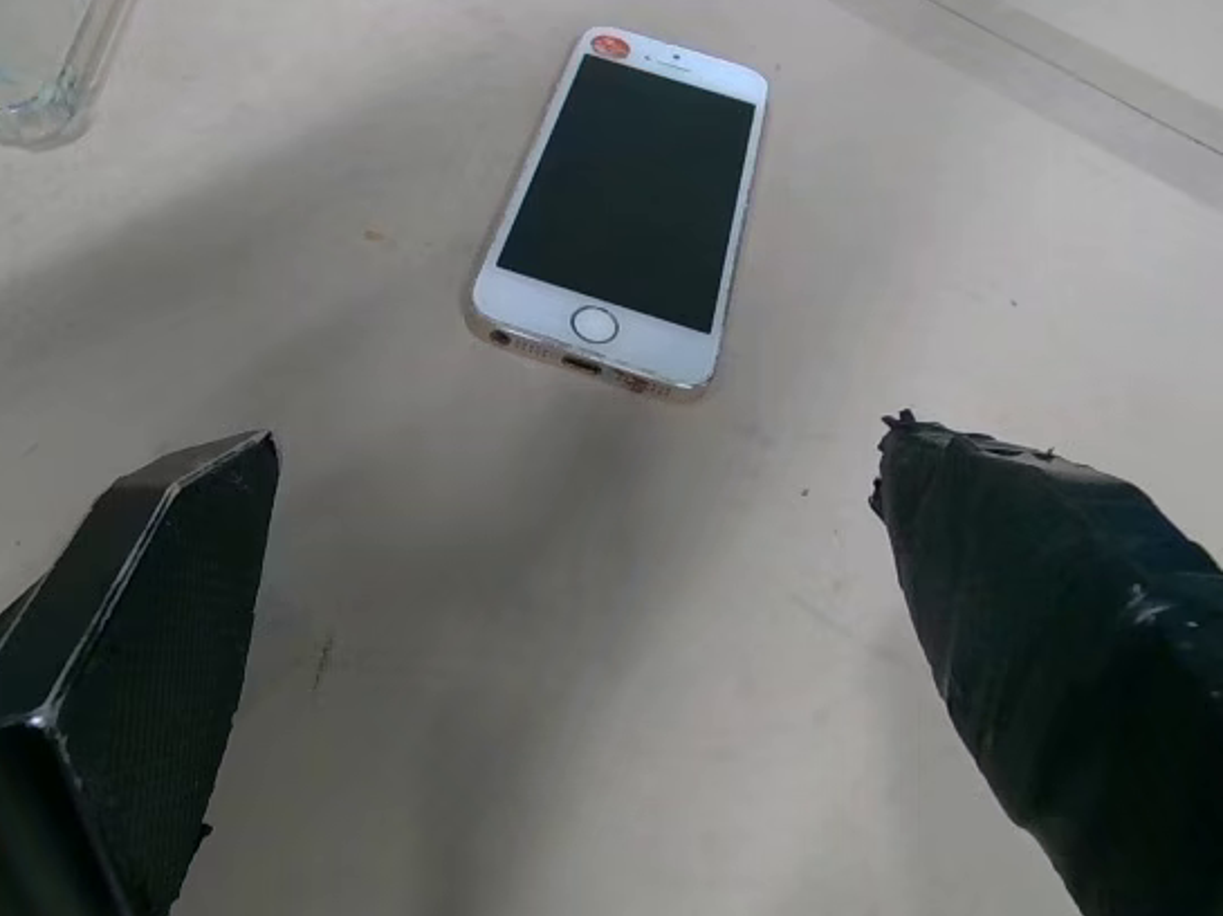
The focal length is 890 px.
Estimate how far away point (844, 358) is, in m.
0.199
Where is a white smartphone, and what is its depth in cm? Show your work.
Position in the image: (607, 268)
Endpoints: (521, 172), (738, 245)
Span in the image = √((738 − 521)² + (245 − 172)²) = 229 px
True span ≈ 5.6 cm
Distance from the camera = focal length × true span / span in the image = 890 × 5.6 / 229 = 21.8 cm
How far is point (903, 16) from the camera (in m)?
0.288
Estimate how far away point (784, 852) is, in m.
0.136
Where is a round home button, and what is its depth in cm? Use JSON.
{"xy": [591, 324], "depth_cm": 19.5}
